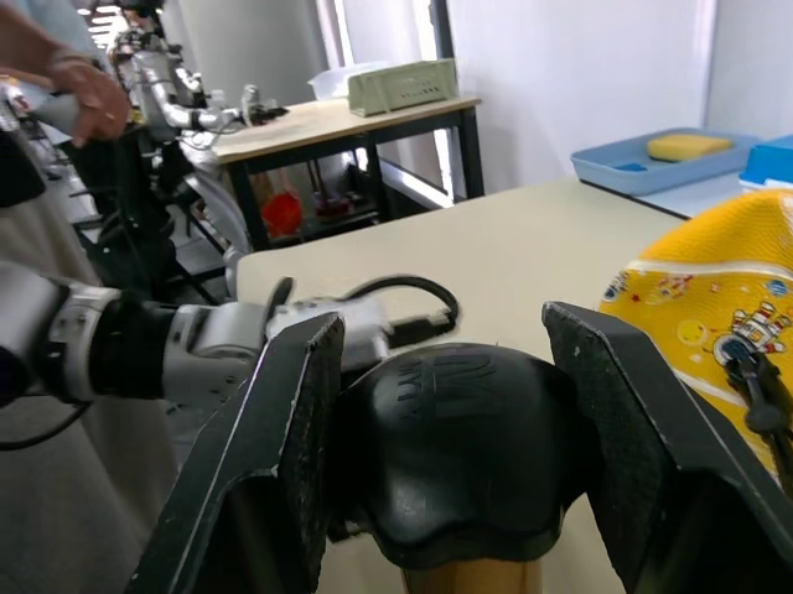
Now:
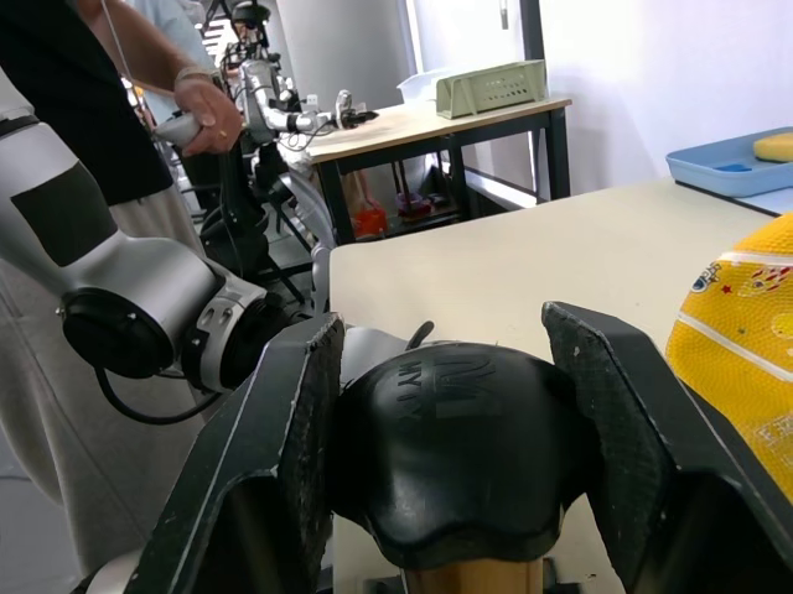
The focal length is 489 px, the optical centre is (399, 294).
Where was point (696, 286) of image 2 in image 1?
[608, 295]
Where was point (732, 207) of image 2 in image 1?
[632, 205]
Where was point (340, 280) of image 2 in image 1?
[249, 290]
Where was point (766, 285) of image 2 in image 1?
[671, 293]
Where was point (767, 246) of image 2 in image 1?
[670, 255]
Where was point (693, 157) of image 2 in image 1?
[594, 157]
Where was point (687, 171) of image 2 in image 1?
[590, 170]
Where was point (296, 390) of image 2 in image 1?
on the gripper
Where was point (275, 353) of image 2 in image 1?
on the gripper
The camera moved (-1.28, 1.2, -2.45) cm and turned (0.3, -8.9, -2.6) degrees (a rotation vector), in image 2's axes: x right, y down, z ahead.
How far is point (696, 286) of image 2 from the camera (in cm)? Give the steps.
Match in image 1: (608, 295)
Lens distortion: small
Without the rotation = (608, 295) rotated by (-0.3, 8.9, 2.6) degrees = (705, 310)
Disparity in y = 310 - 286 = 24 px
Pixels from centre = 310 - 294 = 16 px
Depth = (focal length * move down - pixels from centre * move ahead) / disparity = (489 * 1.2 - 16 * (-2.45)) / 24 = (586.8 - (-39.2)) / 24 = 626 / 24 = 26.1 cm
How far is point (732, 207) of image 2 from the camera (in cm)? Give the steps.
Match in image 1: (632, 205)
Lens distortion: small
Without the rotation = (632, 205) rotated by (-0.3, 8.9, 2.6) degrees = (738, 213)
Disparity in x = 738 - 732 = 6 px, too small to triangulate
Depth by eye: about 61.6 cm
